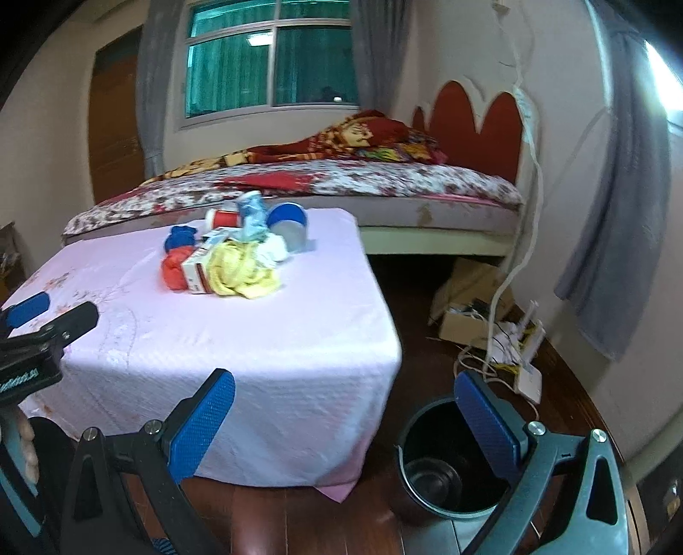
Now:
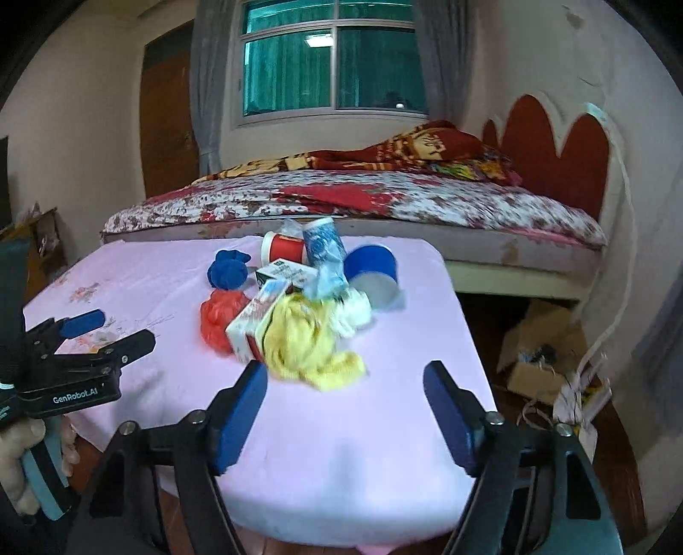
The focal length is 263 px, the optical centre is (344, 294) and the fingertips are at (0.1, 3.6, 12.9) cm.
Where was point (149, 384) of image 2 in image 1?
[123, 320]
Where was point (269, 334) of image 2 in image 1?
[211, 264]
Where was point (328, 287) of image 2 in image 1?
[252, 231]
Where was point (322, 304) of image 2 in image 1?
[248, 243]
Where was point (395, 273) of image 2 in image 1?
[304, 221]
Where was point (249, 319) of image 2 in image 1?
[198, 257]
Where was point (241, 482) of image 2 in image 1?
[191, 358]
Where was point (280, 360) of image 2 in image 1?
[219, 279]
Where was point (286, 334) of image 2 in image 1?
[222, 259]
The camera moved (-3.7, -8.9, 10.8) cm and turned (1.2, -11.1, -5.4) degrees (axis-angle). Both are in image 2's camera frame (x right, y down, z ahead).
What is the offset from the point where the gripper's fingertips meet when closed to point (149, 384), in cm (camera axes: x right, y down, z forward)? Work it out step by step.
Match in image 1: (123, 320)
Lens distortion: too large to triangulate
Depth ≈ 23.2 cm
Right of the camera ≈ -22.8 cm
Down from the camera ≈ 10.6 cm
From the fingertips = (right, down, depth) − fingertips = (-22.8, 10.6, 23.2) − (0.1, 3.6, 12.9) = (-22.9, 7.0, 10.3) cm
Would closing now pinch that exact spot? no
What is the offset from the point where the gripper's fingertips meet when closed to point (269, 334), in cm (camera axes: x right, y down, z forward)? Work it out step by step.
Match in image 1: (211, 264)
Lens distortion: too large to triangulate
Depth ≈ 25.0 cm
Right of the camera ≈ -7.4 cm
Down from the camera ≈ 4.0 cm
From the fingertips = (right, down, depth) − fingertips = (-7.4, 4.0, 25.0) − (0.1, 3.6, 12.9) = (-7.5, 0.4, 12.1) cm
Would closing now pinch that exact spot? no
